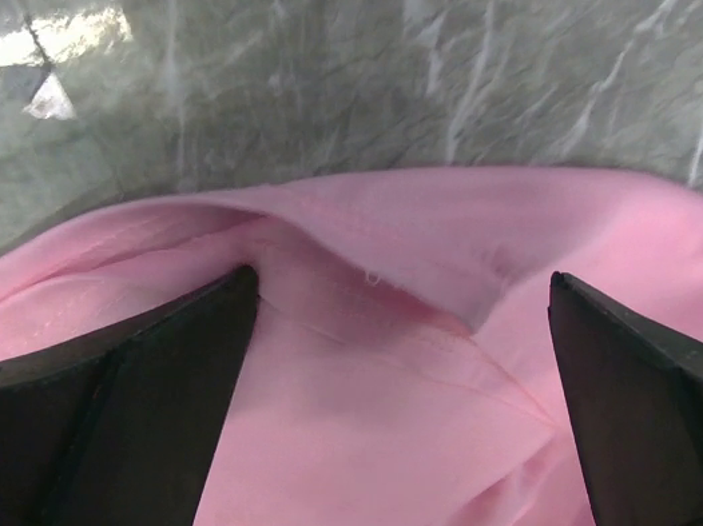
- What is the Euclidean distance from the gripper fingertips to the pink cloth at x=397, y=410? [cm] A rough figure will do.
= 6
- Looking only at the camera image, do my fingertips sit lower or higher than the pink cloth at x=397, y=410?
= higher
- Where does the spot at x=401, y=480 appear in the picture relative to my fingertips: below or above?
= below
